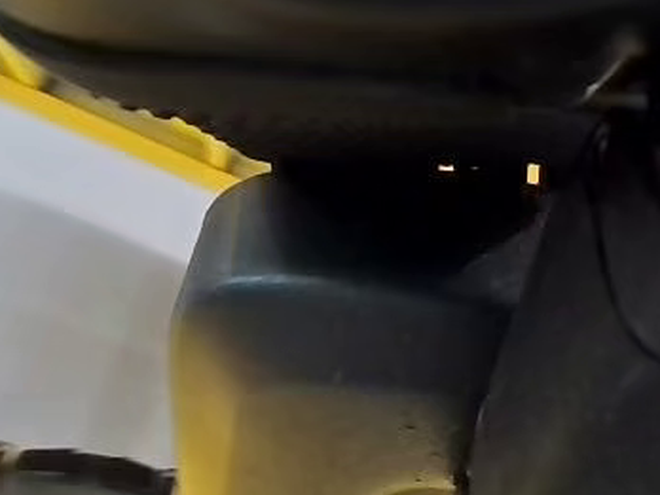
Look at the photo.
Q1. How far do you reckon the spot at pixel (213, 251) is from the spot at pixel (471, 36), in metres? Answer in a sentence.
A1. The direct distance between the spot at pixel (213, 251) and the spot at pixel (471, 36) works out to 0.060 m.

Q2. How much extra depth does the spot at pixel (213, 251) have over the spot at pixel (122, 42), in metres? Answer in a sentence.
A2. How much farther the spot at pixel (213, 251) is than the spot at pixel (122, 42) from the camera: 0.034 m.

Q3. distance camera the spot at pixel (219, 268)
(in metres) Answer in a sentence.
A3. The camera sees the spot at pixel (219, 268) at a depth of 0.097 m.

